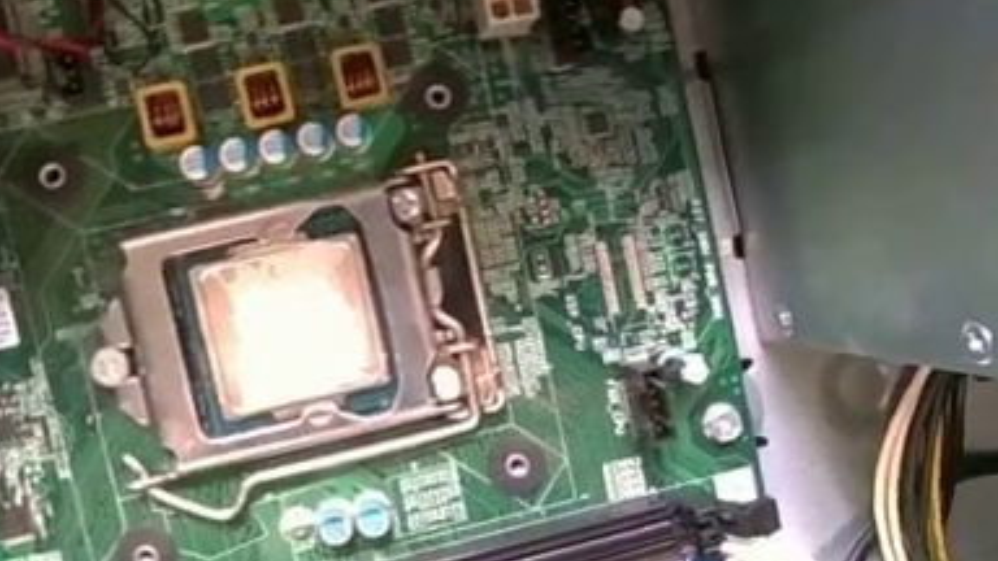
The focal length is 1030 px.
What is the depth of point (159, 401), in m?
0.193
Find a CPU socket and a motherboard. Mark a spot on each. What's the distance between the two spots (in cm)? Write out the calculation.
CPU socket: pixel (313, 331), depth ≈ 19.5 cm
Motherboard: pixel (162, 227), depth ≈ 19.5 cm
Difference across the image ≈ 3.5 cm
Depth difference = 19.5 - 19.5 = 0.0 cm
Straight-line distance = √(difference across the image² + depth difference²) = √(3.5² + 0.0²) = 3.5 cm
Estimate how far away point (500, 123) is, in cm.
20.2
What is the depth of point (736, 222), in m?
0.216
